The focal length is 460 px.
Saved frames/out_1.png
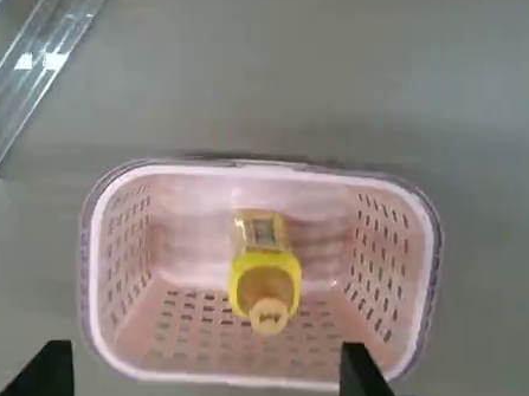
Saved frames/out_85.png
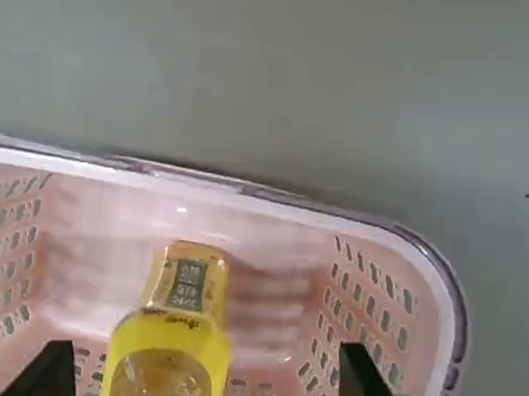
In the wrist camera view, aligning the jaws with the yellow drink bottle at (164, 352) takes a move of 2.5 centimeters to the left and 2.8 centimeters down.
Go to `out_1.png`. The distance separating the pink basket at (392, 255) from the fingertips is 32.5 centimeters.
